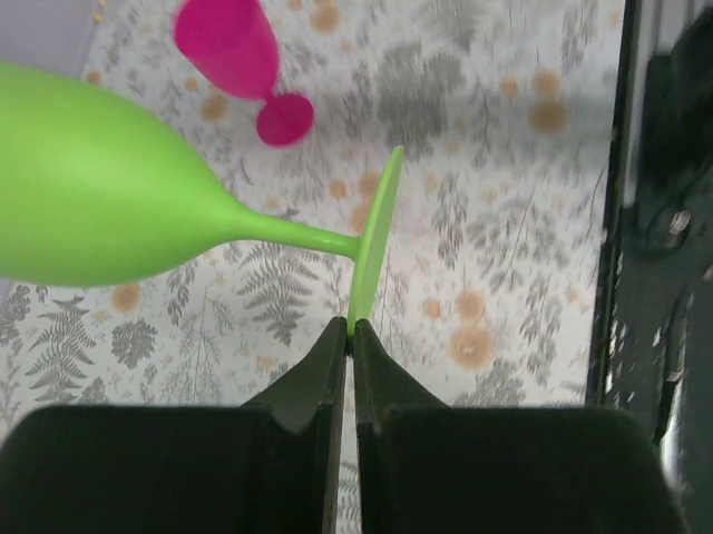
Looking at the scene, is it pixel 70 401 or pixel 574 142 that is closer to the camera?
pixel 574 142

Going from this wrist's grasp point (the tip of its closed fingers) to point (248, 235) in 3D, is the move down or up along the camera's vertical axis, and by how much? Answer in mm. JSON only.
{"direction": "up", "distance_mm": 32}

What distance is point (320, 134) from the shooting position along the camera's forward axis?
52.0cm

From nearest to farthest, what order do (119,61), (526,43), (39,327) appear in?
(526,43) < (39,327) < (119,61)

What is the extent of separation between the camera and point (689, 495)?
0.370 metres

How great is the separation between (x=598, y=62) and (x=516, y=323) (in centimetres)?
30.0

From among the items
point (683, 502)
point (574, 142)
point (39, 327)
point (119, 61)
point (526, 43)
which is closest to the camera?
point (683, 502)

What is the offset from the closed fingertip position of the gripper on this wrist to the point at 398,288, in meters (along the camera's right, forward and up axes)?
(0.045, 0.313, 0.002)

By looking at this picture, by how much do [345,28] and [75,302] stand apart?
0.489 meters

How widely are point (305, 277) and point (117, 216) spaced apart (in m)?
0.349

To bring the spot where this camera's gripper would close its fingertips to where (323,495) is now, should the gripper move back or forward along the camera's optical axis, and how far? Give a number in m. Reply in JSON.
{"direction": "back", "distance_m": 0.089}

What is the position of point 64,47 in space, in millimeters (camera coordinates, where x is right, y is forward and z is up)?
(-426, 618, 326)

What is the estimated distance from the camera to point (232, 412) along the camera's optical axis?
0.112 ft

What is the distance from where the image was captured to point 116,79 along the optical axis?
60.8cm

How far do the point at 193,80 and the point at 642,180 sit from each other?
55.2 cm

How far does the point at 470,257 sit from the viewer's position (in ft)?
1.486

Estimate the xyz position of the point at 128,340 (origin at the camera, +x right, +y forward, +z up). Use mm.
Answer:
(-278, 518, -82)

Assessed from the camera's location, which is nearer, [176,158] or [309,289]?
[176,158]

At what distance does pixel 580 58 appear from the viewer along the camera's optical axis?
472mm

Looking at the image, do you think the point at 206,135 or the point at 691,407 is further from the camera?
the point at 206,135

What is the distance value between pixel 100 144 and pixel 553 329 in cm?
40.6

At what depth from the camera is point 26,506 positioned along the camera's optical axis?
1.16 inches

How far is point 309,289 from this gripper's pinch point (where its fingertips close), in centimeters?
33.8

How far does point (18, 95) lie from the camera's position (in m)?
0.133

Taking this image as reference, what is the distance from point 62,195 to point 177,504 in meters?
0.135

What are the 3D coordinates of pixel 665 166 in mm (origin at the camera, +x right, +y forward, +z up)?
(298, 417, 104)

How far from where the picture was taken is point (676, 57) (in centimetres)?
33.5
